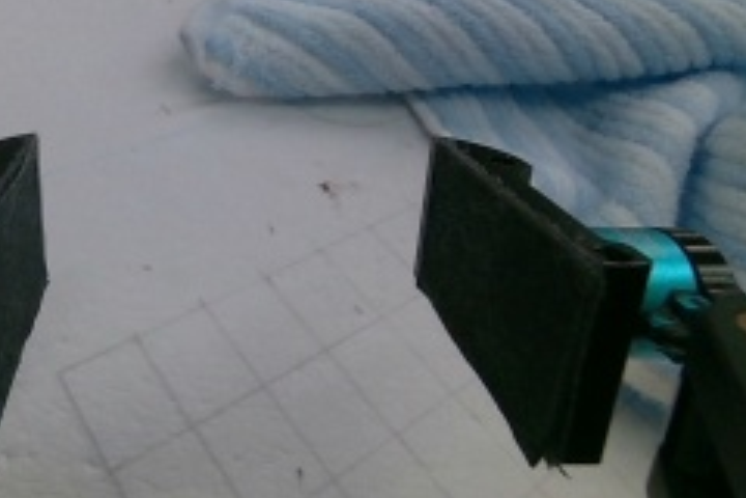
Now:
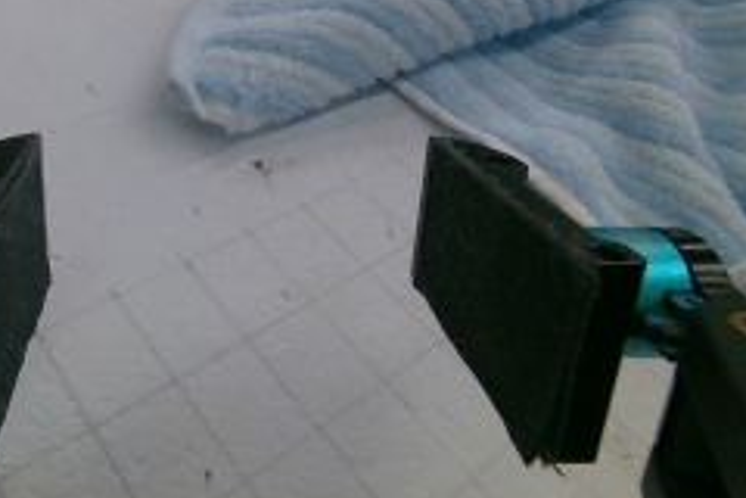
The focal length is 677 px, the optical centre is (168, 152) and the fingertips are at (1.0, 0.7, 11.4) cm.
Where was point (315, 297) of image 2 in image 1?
[383, 313]
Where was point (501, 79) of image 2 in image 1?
[529, 130]
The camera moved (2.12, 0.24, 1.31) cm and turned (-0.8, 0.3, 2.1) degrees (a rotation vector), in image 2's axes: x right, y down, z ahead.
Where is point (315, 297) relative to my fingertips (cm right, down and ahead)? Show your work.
Same point in image 1: (383, 313)
Lens distortion: small
Corrected for the turn = (383, 313) rotated by (0.8, -0.3, -2.1) degrees = (384, 295)
Shift in x = 384 - 315 = 69 px
Pixels from centre = 384 - 168 = 216 px
Depth = (focal length * move right - pixels from centre * move ahead) / shift = (677 * 2.12 - 216 * 1.31) / 69 = (1435.24 - 282.96) / 69 = 1152.28 / 69 = 16.7 cm
Right of the camera = (x - centre x) * depth / focal length = (315 - 168) * 16.7 / 677 = 3.6 cm
Down from the camera = (y - centre y) * depth / focal length = (297 - 152) * 16.7 / 677 = 3.6 cm
From the fingertips = (right, down, depth) - fingertips = (3.6, 3.6, 16.7) - (1.0, 0.7, 11.4) = (2.6, 2.9, 5.3) cm
Would closing now pinch that exact spot? no
